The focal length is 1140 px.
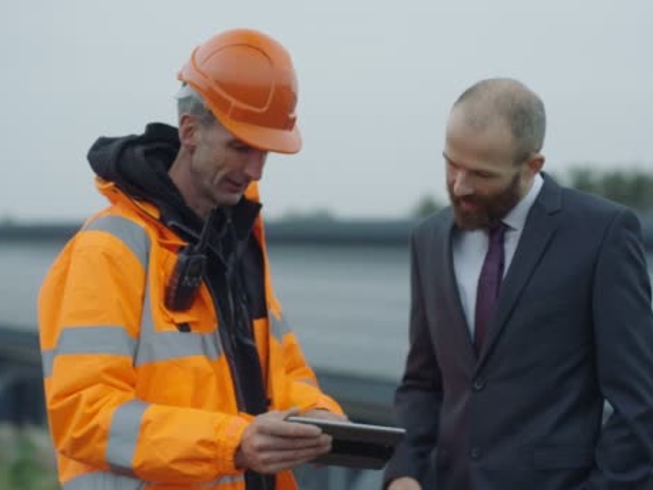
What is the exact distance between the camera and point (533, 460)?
306 centimetres

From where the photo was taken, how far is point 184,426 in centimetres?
262

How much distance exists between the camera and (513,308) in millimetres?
3097

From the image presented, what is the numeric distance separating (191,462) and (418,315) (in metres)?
1.05

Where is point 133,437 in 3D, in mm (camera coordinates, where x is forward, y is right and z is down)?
(2600, -438, 438)

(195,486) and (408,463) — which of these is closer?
(195,486)

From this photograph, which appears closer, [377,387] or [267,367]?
[267,367]

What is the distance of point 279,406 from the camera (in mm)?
3058

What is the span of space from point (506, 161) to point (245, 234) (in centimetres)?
74

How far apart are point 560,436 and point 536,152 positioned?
76 centimetres

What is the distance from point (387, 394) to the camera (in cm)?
941

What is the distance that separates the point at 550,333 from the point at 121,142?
4.08 ft

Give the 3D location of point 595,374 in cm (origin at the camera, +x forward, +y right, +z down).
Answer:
(306, 73, 35)

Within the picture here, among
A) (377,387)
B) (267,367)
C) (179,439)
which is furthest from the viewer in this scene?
(377,387)

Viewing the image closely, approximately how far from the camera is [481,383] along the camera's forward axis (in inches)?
124

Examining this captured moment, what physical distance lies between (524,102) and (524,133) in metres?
0.08

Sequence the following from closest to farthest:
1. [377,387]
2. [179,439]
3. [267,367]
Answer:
[179,439], [267,367], [377,387]

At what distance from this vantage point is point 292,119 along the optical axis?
2995 millimetres

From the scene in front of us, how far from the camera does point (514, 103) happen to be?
299 centimetres

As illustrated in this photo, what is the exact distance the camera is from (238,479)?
290cm

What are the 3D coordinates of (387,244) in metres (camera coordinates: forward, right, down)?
(17.02, 0.91, -0.01)

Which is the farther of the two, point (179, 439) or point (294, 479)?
point (294, 479)

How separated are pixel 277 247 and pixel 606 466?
1657cm
